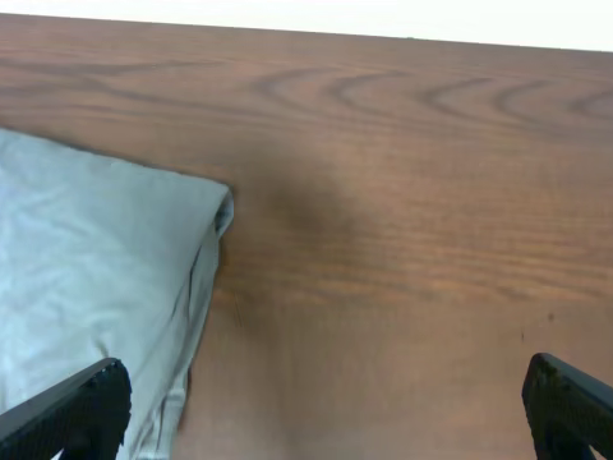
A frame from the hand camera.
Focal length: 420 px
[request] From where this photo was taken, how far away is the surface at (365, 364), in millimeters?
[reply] 356
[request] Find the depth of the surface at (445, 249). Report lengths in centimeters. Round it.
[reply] 41
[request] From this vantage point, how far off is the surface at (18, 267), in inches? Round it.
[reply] 11
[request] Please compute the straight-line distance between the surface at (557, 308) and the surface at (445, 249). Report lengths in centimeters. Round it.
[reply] 12
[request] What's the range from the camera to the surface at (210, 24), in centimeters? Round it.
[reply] 52
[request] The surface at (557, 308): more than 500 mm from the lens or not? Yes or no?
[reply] no
